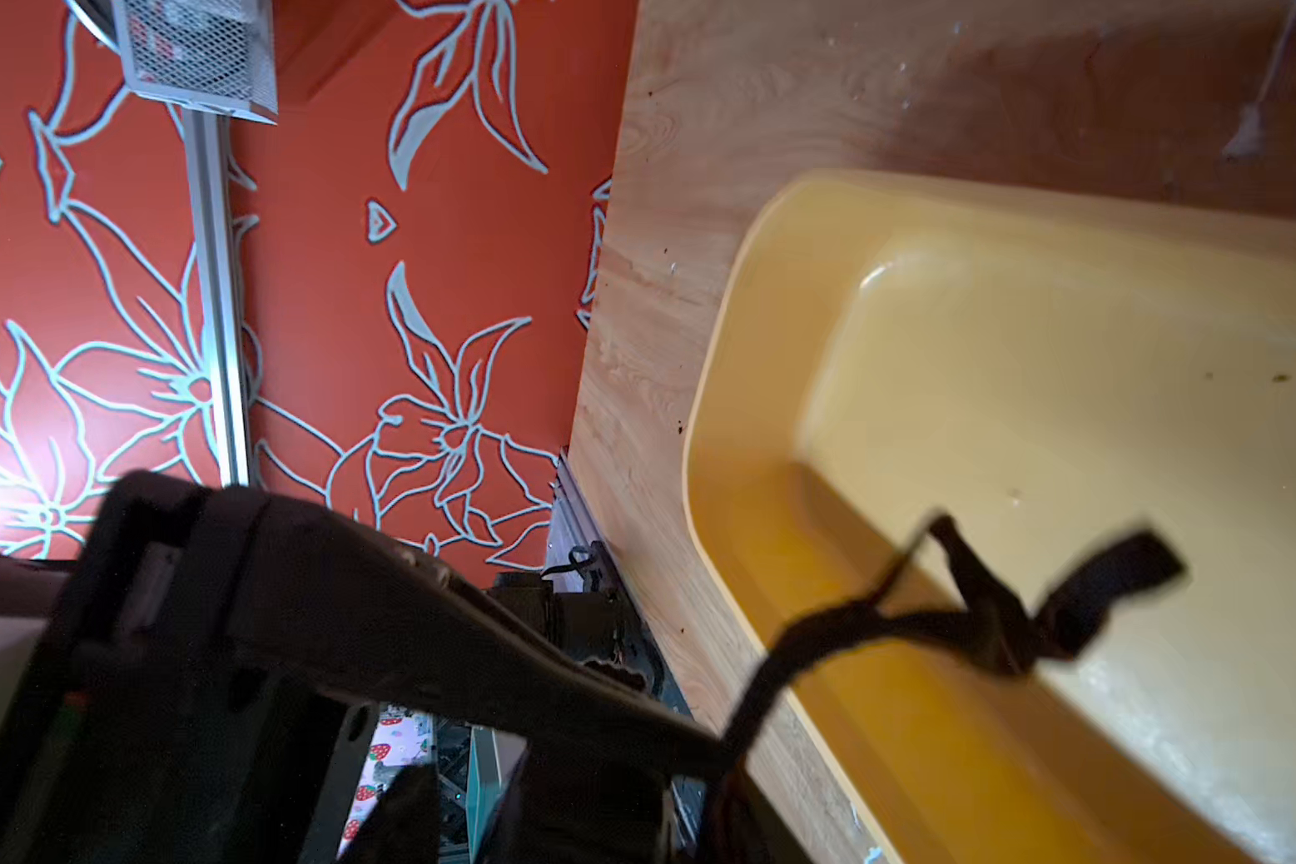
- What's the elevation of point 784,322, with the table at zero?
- 0.038 m
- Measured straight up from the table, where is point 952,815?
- 0.045 m
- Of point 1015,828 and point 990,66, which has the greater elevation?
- Point 1015,828
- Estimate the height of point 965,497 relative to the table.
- 0.000 m
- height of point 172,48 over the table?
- 0.401 m
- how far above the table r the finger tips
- 0.175 m
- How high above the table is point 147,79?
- 0.418 m
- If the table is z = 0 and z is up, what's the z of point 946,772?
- 0.036 m
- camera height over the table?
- 0.206 m
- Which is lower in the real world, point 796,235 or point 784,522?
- Point 784,522
